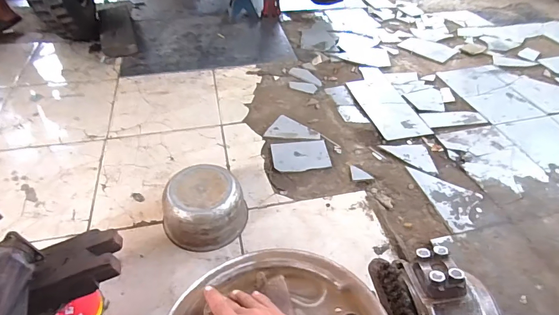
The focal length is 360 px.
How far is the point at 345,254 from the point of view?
0.946 meters

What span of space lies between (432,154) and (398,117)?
0.695ft

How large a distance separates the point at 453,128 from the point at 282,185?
699mm

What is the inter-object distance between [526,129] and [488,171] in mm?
301

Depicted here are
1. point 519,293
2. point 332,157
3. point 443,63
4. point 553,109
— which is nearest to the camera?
point 519,293

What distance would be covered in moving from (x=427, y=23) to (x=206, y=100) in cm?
132.9

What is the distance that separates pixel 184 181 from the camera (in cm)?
96.0

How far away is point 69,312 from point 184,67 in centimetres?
113.5

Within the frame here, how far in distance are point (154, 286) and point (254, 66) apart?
3.414ft

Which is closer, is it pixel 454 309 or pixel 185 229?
pixel 454 309

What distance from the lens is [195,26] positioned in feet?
6.121

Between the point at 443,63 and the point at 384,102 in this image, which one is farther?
the point at 443,63

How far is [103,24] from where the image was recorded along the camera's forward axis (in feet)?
5.527

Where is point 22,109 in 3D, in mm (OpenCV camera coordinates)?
(-1016, -188, 1418)

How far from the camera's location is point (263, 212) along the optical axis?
1033mm

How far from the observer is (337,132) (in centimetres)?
131.3

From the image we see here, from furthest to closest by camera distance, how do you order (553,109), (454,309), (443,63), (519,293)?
(443,63)
(553,109)
(519,293)
(454,309)

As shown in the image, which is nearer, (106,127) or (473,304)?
(473,304)

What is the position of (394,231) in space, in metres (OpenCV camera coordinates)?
(0.318, 0.205, 0.993)

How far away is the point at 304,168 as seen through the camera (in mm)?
1159

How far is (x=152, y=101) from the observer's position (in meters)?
1.380

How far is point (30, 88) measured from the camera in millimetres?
1488

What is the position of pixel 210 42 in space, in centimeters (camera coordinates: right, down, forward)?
(-33.7, -56.3, 176.1)
